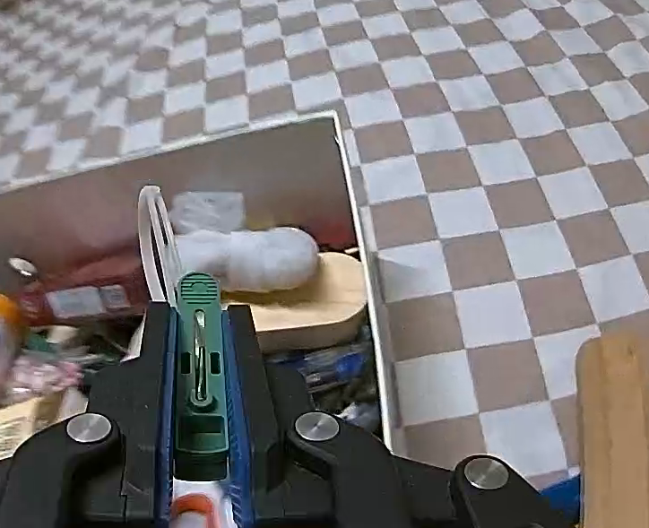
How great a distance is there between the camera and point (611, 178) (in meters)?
0.341

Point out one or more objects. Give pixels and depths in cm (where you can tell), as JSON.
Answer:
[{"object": "container", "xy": [358, 210]}, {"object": "wooden strip", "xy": [616, 423], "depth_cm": 23.8}]

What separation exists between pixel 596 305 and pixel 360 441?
0.855 feet

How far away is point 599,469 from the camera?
0.746 ft

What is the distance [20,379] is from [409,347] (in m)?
0.218

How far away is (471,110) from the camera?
1.317 feet

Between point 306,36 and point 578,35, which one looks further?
point 306,36

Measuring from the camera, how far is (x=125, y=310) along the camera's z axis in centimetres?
26.4

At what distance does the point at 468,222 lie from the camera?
13.59 inches

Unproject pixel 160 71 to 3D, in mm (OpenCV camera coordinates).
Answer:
(-160, -191, 507)

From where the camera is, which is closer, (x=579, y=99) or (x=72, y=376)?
(x=72, y=376)

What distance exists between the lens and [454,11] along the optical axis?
479 millimetres

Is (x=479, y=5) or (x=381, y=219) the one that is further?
(x=479, y=5)

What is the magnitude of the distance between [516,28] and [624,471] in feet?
1.238

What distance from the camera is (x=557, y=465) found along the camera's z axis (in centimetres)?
24.8

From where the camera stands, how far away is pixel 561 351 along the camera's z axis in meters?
0.284

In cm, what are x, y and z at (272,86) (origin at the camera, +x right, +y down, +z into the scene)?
(-4.3, -15.3, 46.0)

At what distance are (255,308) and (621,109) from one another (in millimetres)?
311
